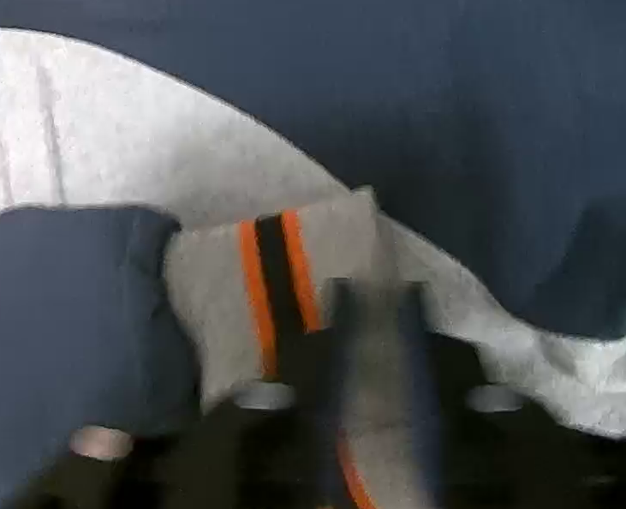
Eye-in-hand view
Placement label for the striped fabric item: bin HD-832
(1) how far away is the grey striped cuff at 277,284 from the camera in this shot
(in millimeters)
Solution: 137
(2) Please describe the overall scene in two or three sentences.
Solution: A dark gripper reaches in from the bottom of the view towards a grey piece of fabric with orange and black stripes. Dark blue material lies to the left and across the top, and a whitish surface is visible between them. The gripper appears somewhat blurred.
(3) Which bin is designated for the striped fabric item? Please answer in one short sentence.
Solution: The designated bin is HD-832.
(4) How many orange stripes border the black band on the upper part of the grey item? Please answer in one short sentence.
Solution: There are two orange stripes bordering the black band.
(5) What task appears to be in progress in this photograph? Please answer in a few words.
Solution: Handling pieces of fabric.
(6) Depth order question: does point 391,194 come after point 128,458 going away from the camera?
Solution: Yes
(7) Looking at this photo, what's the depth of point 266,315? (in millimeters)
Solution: 138
